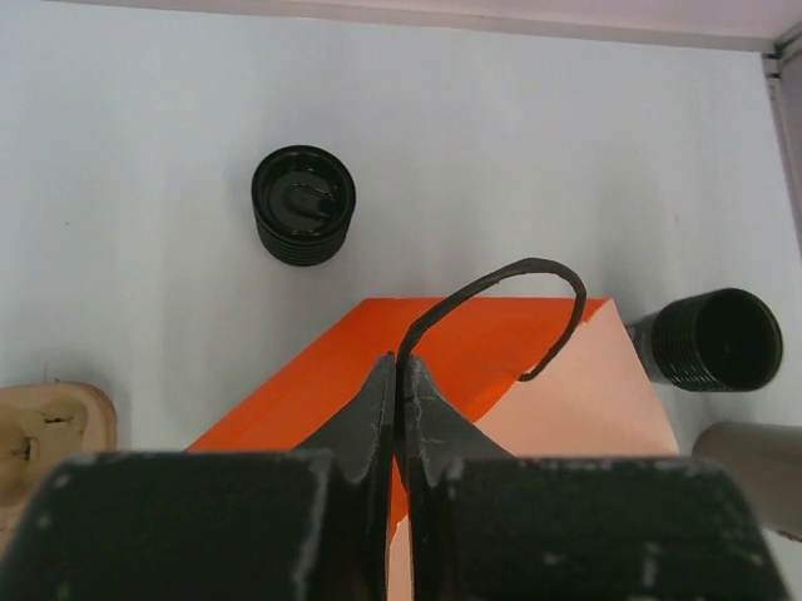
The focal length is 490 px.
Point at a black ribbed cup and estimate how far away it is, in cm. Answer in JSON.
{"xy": [714, 341], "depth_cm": 47.4}
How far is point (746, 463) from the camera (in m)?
0.483
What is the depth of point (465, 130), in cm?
56.2
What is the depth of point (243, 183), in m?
0.505
